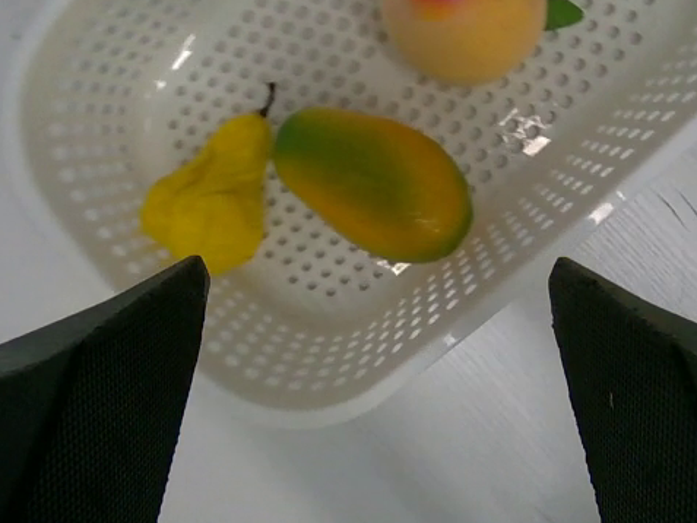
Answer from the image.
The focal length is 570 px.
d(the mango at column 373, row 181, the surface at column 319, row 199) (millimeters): 31
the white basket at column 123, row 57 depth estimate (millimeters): 303
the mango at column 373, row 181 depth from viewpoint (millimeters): 267
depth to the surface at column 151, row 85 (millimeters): 336
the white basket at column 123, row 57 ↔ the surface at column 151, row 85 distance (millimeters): 33
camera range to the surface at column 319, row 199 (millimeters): 283
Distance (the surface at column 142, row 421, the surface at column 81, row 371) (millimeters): 23
